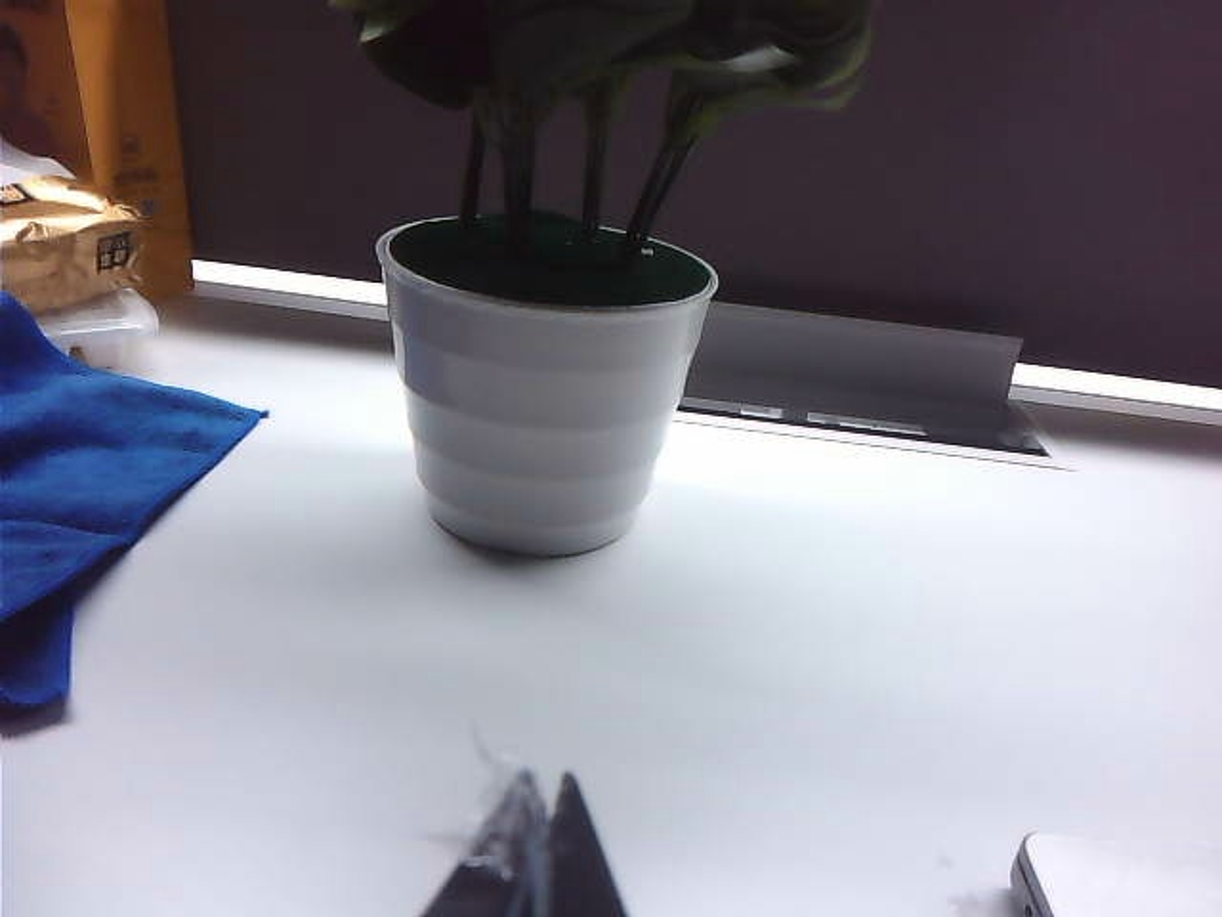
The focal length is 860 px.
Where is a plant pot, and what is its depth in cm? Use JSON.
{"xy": [541, 405], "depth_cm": 36.6}
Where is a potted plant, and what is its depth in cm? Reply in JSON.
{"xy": [548, 325], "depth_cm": 34.5}
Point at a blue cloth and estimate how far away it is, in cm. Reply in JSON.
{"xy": [100, 447], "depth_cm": 45.3}
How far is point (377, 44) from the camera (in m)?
0.31
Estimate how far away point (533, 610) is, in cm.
37.7
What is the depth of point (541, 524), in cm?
40.3
